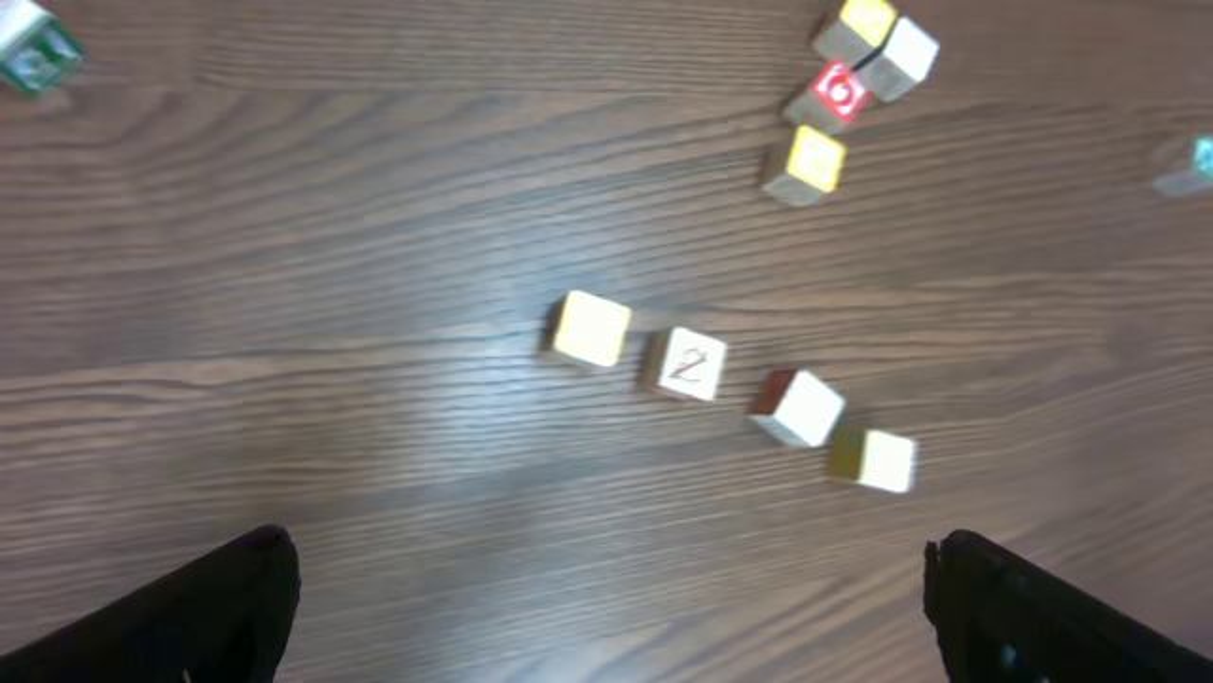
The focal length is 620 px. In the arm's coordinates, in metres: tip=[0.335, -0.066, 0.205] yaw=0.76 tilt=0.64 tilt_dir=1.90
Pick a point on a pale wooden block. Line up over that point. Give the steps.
Pale wooden block: at (798, 406)
Spot straight below the gripper: (475, 459)
Gap right in the image ≈ 0.160 m
Gap up in the image ≈ 0.026 m
Image right, in the arm's axes = (cos(yaw), sin(yaw)) = (cos(0.76), sin(0.76)) = (0.725, 0.689)
Image up, in the arm's axes = (-sin(yaw), cos(yaw)) = (-0.689, 0.725)
Move = gap right × image right + gap up × image up = 0.160 × (0.725, 0.689) + 0.026 × (-0.689, 0.725) = (0.098, 0.129) m
Goal = tip + move = (0.335, -0.066) + (0.098, 0.129) = (0.433, 0.063) m
Length of the move = √(0.098² + 0.129²) = 0.162 m
Lined up already (within 0.02 m)? 0.162 ≥ 0.02, so no
